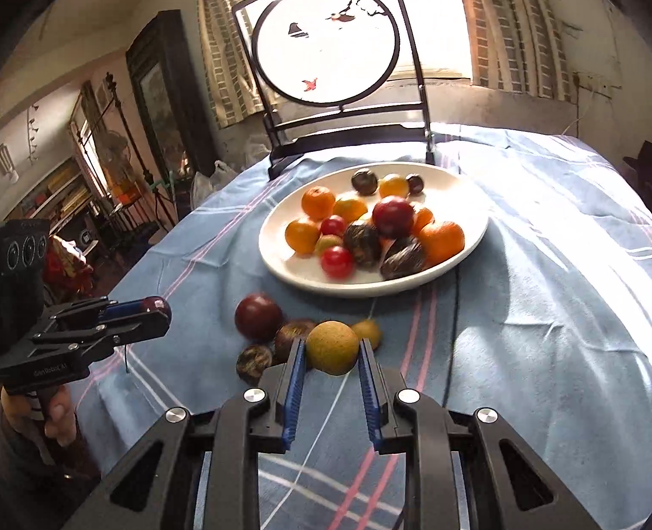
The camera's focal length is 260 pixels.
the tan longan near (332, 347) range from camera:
11 centimeters
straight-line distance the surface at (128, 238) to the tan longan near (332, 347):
367 centimeters
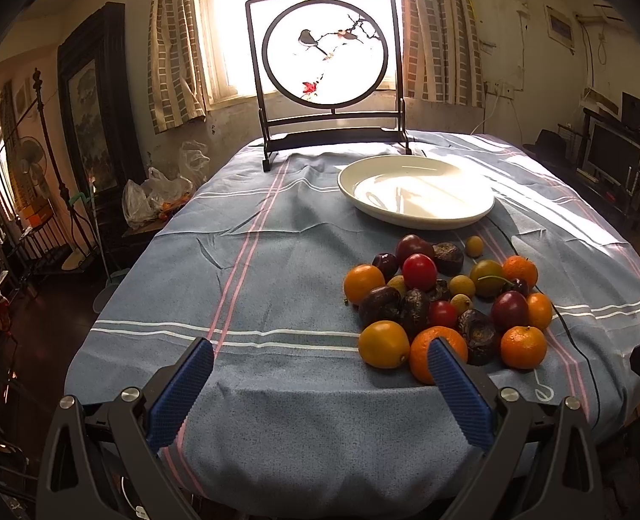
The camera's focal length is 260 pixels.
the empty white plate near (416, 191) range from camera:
41 centimeters
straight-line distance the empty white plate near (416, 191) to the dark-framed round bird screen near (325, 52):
41 centimeters
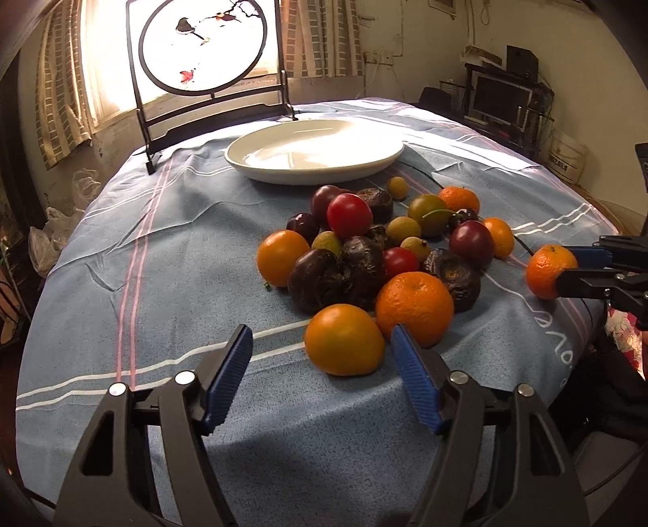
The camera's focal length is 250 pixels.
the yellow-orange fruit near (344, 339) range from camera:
11 centimeters
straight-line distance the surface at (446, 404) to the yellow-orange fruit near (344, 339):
6 centimeters
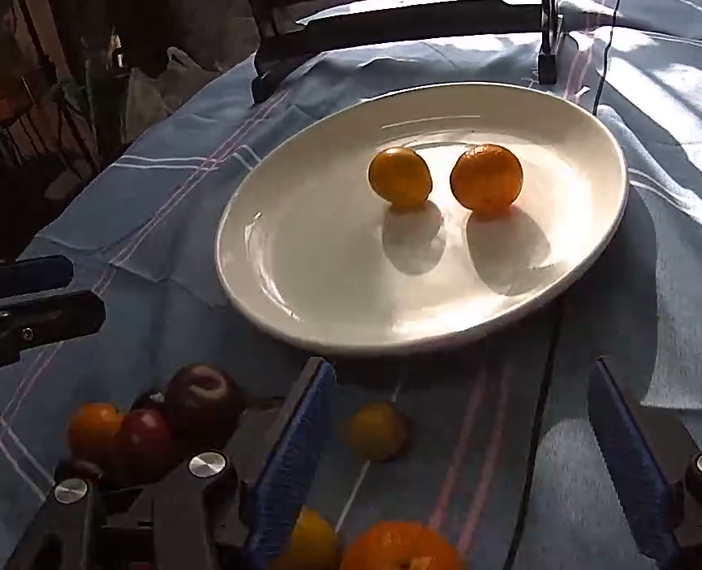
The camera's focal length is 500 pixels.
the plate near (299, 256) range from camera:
32 centimeters
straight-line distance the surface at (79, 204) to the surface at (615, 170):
52 centimeters
